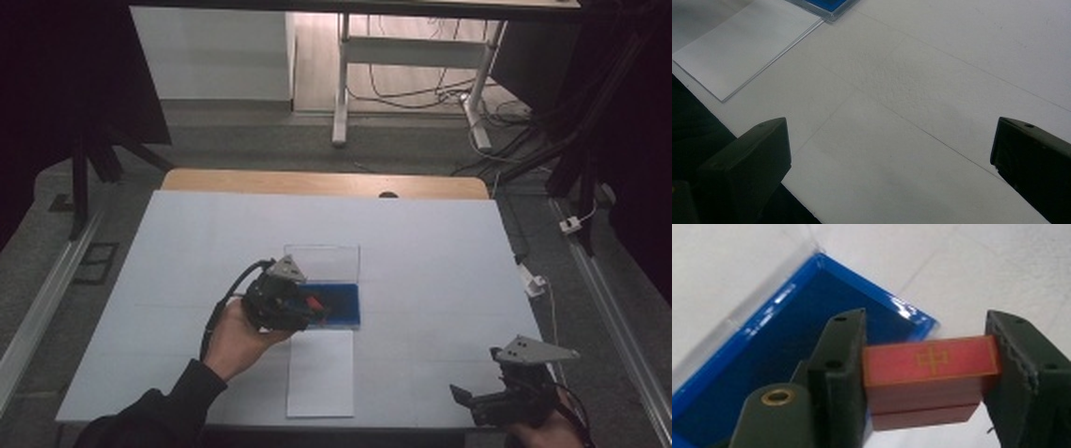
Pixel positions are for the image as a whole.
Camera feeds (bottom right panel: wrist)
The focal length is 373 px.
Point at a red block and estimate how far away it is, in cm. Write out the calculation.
Pixel: (931, 359)
Opposite edges: (866, 389), (994, 377)
Size in pixels = √((994 - 866)² + (389 - 377)²) = 129 px
True size ≈ 3.4 cm
Depth = focal length · true size / size in pixels = 373 · 3.4 / 129 = 9.8 cm
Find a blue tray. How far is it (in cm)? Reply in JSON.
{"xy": [749, 376], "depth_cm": 18.3}
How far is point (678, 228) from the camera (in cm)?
23.0
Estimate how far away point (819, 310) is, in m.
0.205
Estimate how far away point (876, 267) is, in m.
0.240
